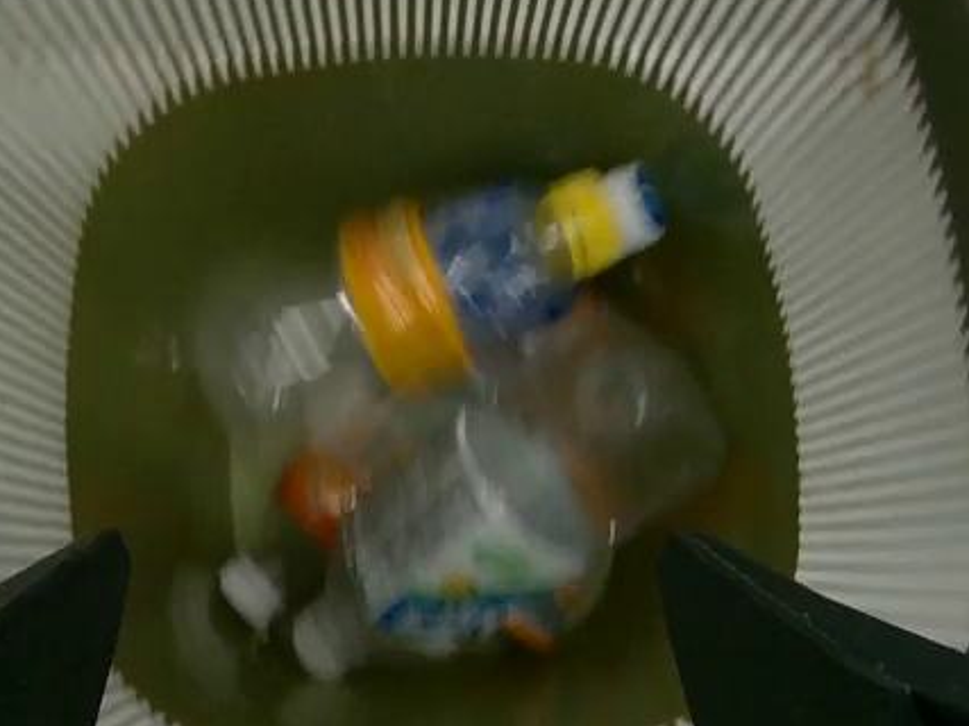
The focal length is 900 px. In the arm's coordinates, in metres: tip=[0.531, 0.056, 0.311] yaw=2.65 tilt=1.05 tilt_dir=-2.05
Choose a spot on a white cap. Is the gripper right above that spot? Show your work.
White cap: at (250, 591)
Going straight down, the gripper lands at: (403, 577)
Offset right in the image ≈ -0.064 m
Offset up in the image ≈ -0.004 m
Image right, in the arm's axes = (cos(yaw), sin(yaw)) = (cos(2.65), sin(2.65)) = (-0.882, 0.472)
Image up, in the arm's axes = (-sin(yaw), cos(yaw)) = (-0.472, -0.882)
Move = offset right * image right + offset up * image up = -0.064 * (-0.882, 0.472) + (-0.004) * (-0.472, -0.882) = (0.058, -0.027) m
New position = tip + move = (0.531, 0.056) + (0.058, -0.027) = (0.589, 0.029) m
Distance to move = sqrt(0.058^2 + (-0.027)^2) = 0.064 m
Lined up (within 0.02 m)? 0.064 >= 0.02, so no
